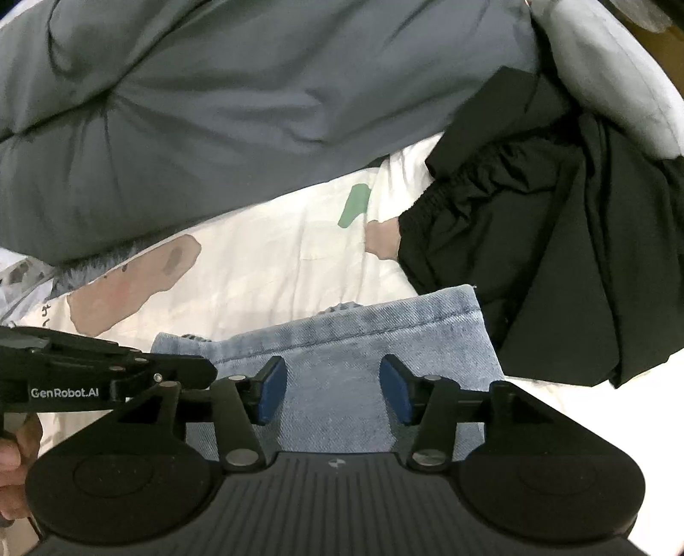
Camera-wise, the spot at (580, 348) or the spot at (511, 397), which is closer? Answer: The spot at (511, 397)
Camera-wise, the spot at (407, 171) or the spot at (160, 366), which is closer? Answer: The spot at (160, 366)
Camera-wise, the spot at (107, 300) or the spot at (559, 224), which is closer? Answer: The spot at (559, 224)
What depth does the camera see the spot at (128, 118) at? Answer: Roughly 26.1 cm
